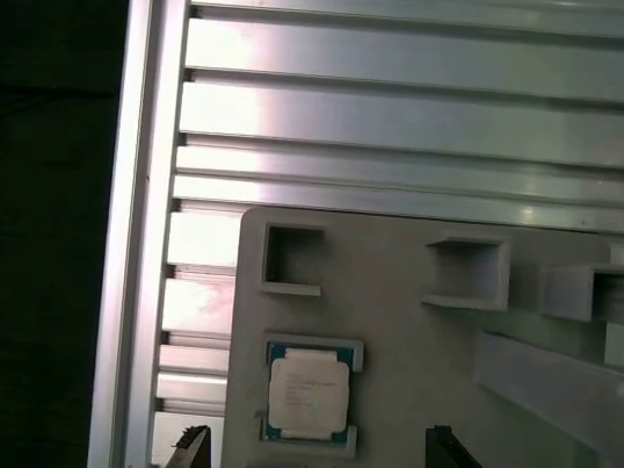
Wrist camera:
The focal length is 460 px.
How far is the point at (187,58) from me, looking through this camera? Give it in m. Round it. 0.28 metres
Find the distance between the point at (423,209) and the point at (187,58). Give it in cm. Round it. 17 centimetres
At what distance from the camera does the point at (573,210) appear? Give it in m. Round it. 0.28 metres
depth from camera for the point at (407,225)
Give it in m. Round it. 0.27 metres
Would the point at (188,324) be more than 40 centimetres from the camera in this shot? No
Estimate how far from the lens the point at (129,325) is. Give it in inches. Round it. 11 inches
